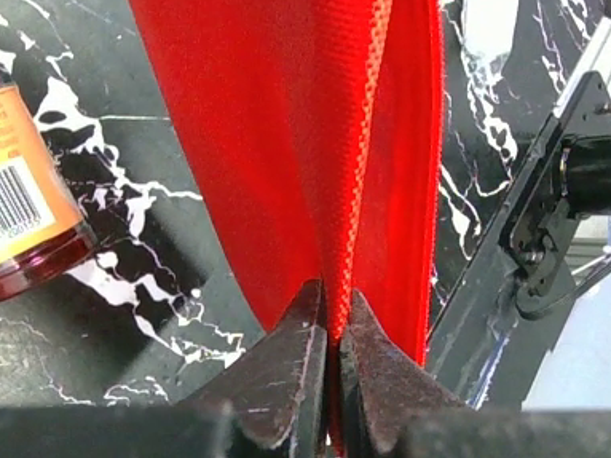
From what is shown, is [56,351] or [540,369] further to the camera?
[540,369]

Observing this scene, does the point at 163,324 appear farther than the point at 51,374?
Yes

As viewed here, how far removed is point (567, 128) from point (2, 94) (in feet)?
1.365

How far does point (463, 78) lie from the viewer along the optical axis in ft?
1.322

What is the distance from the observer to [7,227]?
192 mm

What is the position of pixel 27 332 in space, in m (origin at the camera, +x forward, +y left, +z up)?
(0.237, 0.103, -0.038)

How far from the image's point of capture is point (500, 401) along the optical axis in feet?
1.419

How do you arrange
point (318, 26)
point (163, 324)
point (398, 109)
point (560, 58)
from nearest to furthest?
point (318, 26) → point (398, 109) → point (163, 324) → point (560, 58)

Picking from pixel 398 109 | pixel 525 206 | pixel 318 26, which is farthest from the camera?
pixel 525 206

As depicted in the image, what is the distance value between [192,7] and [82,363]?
160mm

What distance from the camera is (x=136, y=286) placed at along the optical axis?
0.865ft

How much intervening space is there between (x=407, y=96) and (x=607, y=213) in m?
0.385

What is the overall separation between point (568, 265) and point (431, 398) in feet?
1.496

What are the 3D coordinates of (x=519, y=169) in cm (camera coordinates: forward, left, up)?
(45.0, -15.7, 4.3)

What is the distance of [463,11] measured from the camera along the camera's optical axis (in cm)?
39.3

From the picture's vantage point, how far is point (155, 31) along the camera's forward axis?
0.164 meters

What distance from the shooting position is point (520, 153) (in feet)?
1.472

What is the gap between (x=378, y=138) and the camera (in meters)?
0.143

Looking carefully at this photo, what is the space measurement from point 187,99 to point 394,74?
63mm

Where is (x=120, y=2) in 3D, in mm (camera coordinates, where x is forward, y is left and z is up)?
(257, 75, 92)

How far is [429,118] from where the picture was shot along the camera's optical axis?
137 mm

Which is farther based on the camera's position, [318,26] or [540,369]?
[540,369]

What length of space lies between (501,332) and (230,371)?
378 mm
